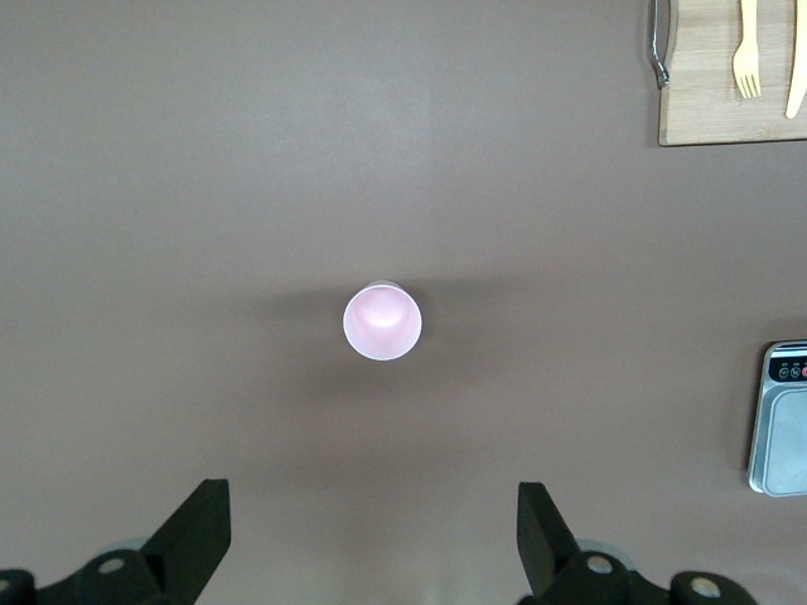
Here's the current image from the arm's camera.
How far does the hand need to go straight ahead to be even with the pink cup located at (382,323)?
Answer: Close to 39.6 centimeters.
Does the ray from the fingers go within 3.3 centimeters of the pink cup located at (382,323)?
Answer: Yep
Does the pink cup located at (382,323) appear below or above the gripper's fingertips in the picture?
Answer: In the picture, the pink cup located at (382,323) is above the gripper's fingertips.
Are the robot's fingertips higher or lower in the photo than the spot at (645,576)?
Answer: In the photo, the robot's fingertips appear higher than the spot at (645,576).
